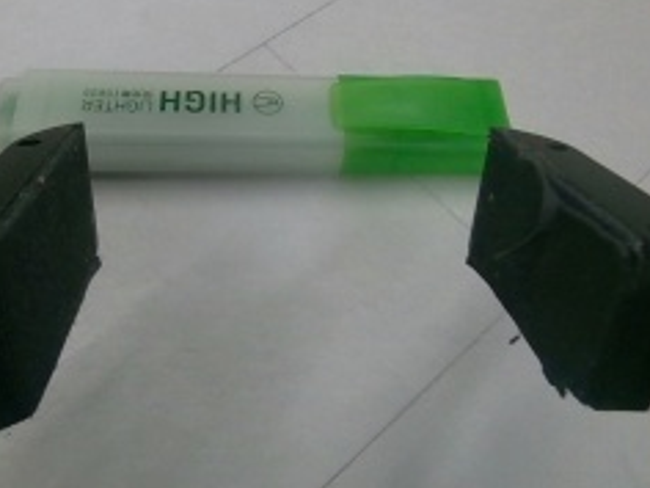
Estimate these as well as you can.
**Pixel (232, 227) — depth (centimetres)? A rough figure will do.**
The depth is 14 centimetres.

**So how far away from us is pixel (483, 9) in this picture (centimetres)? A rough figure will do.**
Somewhere near 18 centimetres.

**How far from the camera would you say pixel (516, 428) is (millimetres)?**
I'd say 126 millimetres.

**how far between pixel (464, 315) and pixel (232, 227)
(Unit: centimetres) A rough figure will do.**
Roughly 5 centimetres in a straight line.

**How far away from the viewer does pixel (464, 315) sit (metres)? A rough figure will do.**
Approximately 0.14 metres.

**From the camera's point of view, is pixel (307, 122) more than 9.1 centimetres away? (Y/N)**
Y

